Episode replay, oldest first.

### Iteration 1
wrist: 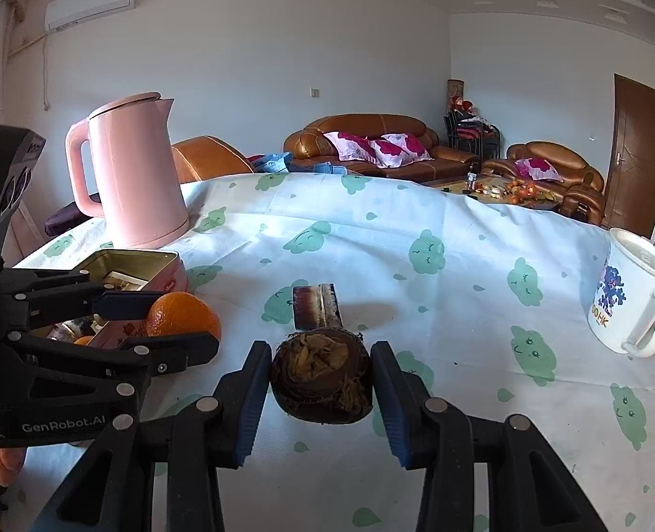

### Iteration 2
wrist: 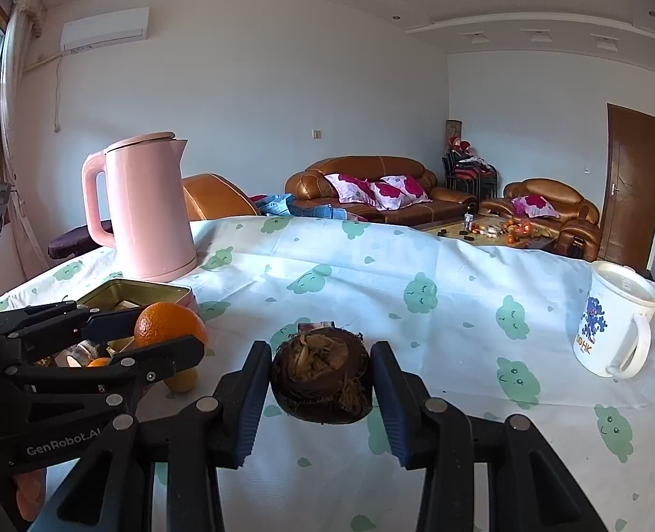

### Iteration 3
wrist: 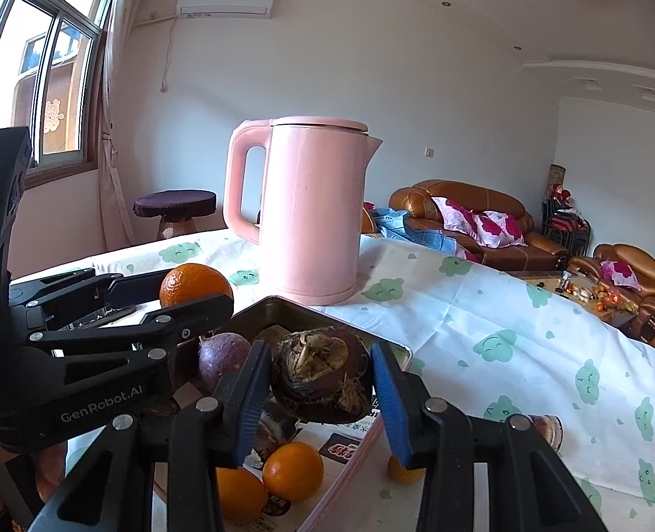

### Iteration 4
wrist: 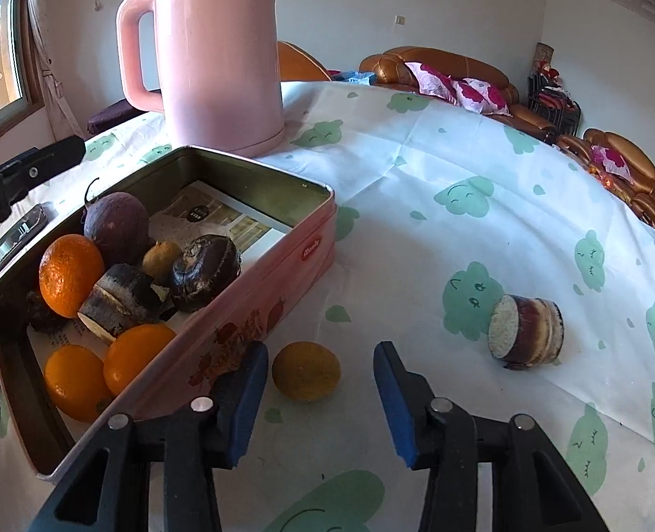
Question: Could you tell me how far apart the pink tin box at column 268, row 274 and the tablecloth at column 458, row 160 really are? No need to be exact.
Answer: 0.2m

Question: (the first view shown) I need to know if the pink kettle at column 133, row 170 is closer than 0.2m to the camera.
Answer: Nope

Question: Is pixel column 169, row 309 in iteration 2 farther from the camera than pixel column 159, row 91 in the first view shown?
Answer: Nope

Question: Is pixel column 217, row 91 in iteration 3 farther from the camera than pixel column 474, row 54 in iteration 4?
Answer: Nope

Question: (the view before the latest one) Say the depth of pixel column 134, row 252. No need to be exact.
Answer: 0.4m

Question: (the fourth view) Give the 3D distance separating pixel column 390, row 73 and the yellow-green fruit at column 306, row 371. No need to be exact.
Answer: 2.5m

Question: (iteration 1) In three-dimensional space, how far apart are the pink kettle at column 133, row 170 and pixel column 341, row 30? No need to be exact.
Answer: 3.2m

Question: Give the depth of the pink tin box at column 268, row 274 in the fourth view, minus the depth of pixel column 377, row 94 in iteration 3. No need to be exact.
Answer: -2.2m

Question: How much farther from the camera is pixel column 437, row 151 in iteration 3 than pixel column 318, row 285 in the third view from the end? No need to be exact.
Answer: 2.3m

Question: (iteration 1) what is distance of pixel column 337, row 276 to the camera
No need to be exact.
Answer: 0.3m

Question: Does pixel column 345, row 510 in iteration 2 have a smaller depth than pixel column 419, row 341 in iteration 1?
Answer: Yep

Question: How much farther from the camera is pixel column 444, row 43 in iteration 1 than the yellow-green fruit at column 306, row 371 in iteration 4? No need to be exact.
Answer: 3.1m

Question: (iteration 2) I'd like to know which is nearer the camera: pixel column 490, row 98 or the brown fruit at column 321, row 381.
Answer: The brown fruit at column 321, row 381

